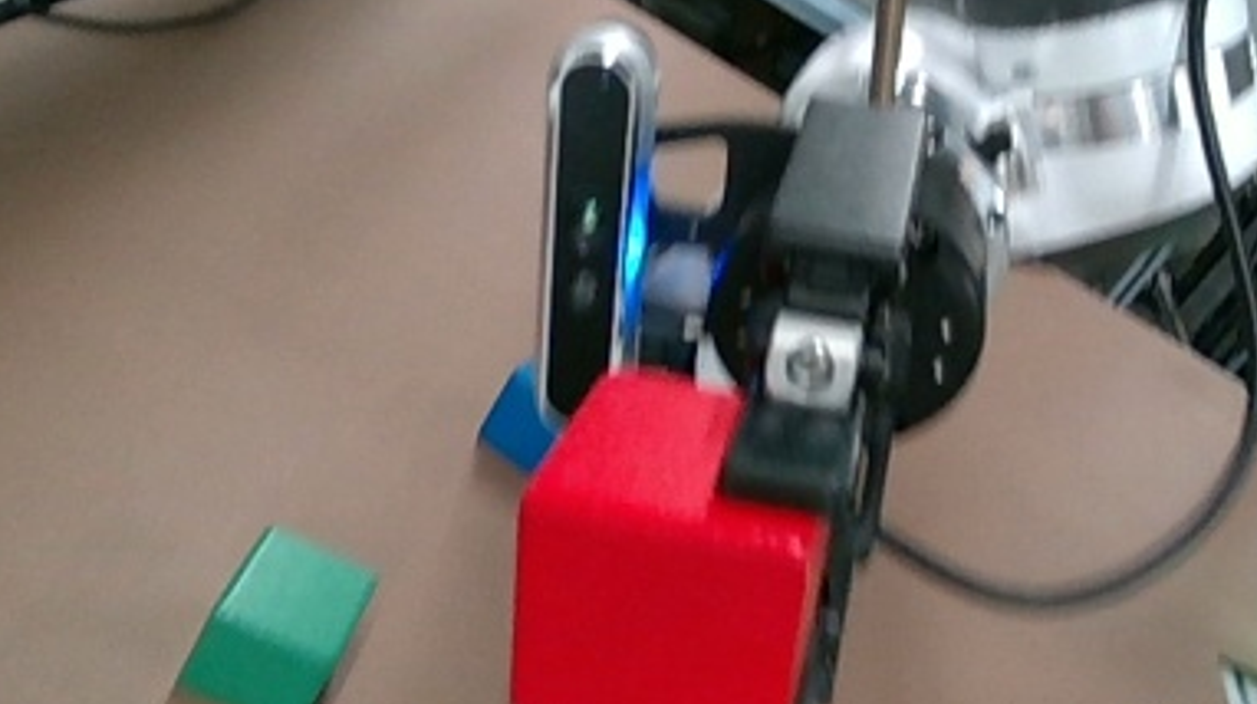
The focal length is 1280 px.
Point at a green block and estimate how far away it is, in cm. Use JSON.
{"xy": [268, 649], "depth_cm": 48.9}
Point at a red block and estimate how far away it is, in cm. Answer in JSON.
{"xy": [663, 597], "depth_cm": 28.2}
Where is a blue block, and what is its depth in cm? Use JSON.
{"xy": [511, 419], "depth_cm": 71.4}
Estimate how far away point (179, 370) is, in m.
0.640
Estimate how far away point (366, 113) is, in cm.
94.9
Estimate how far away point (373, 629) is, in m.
0.576
